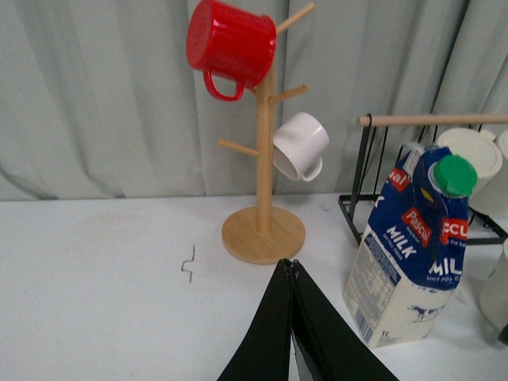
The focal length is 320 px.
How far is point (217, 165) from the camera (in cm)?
52.0
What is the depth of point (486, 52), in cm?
43.0
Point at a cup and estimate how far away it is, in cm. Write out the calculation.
Pixel: (300, 142)
Opposite edges: (289, 179), (308, 114)
Size in pixels = √((308 − 289)² + (179 − 114)²) = 68 px
Physical size ≈ 9.2 cm
Depth = focal length × physical size ÷ size in pixels = 320 × 9.2 ÷ 68 = 43.3 cm
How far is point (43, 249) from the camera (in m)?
0.465
